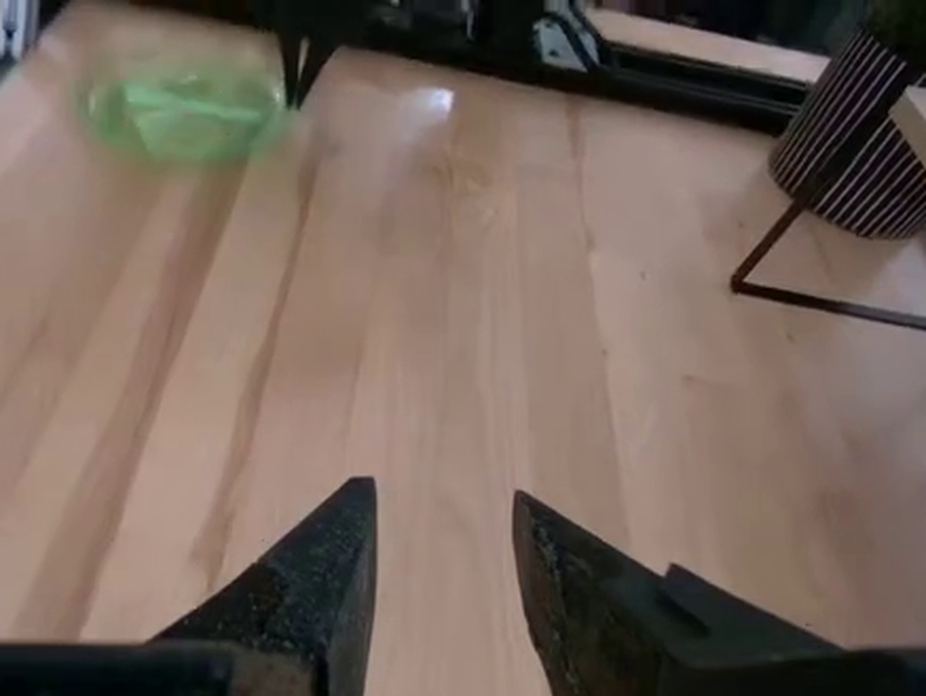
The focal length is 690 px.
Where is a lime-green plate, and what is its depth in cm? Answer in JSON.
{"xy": [189, 115], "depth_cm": 48.1}
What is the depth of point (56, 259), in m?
0.38
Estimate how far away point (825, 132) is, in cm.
50.0
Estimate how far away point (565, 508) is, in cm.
33.2
